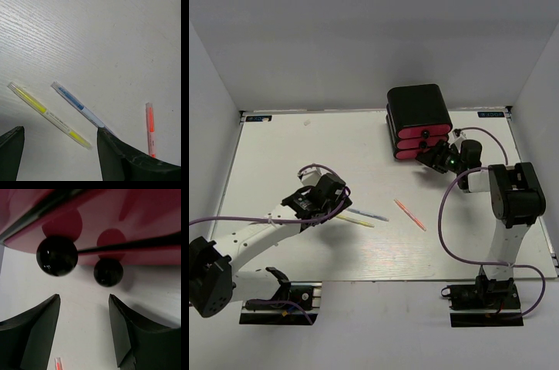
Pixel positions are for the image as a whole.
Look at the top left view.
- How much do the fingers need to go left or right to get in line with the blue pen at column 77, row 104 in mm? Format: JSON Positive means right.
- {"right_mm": 21}
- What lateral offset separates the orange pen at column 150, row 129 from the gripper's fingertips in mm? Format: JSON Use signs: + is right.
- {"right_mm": 154}
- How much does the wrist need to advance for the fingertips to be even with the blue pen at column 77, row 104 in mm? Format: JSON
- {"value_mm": 81}
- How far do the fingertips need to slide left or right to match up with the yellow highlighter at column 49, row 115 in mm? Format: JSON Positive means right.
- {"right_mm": -17}
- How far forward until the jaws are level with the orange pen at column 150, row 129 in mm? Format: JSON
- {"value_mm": 95}
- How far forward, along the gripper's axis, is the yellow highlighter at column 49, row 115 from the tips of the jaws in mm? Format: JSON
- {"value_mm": 64}
